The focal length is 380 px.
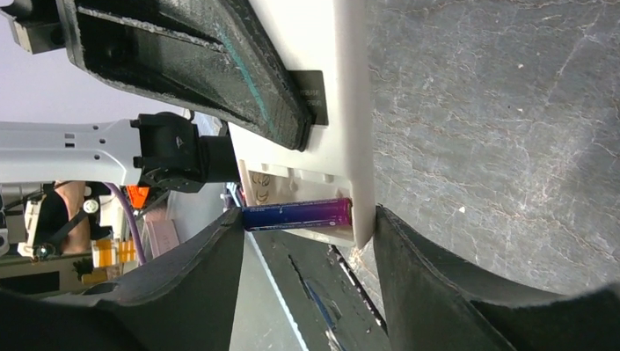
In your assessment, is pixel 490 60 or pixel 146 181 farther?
pixel 146 181

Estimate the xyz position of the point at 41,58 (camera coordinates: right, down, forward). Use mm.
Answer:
(-431, -188, 605)

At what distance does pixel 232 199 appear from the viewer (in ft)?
1.891

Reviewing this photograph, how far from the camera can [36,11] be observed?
0.121m

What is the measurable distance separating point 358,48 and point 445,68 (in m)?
0.183

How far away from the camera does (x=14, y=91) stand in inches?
24.20

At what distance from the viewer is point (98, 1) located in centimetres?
11.8

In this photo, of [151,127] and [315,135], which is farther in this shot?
[151,127]

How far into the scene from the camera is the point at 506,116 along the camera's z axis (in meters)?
0.229

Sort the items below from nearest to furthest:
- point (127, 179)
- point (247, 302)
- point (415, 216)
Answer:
point (415, 216) → point (127, 179) → point (247, 302)

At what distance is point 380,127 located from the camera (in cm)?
32.0

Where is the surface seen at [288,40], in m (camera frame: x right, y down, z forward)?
(-0.006, -0.039, 0.109)

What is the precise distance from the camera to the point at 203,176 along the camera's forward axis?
18.28 inches

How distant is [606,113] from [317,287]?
0.293 m

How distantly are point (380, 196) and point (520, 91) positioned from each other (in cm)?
13.6

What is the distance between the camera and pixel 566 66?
0.202 meters

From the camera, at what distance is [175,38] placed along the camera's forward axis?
11.8 centimetres

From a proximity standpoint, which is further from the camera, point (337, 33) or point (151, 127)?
point (151, 127)

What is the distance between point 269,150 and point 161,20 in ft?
0.177

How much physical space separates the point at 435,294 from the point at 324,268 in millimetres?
320

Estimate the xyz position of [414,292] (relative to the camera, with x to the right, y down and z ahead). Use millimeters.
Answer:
(25, 28, 90)

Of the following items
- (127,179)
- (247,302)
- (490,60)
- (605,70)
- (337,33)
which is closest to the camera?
(337,33)

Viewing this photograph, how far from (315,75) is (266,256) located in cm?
40.3
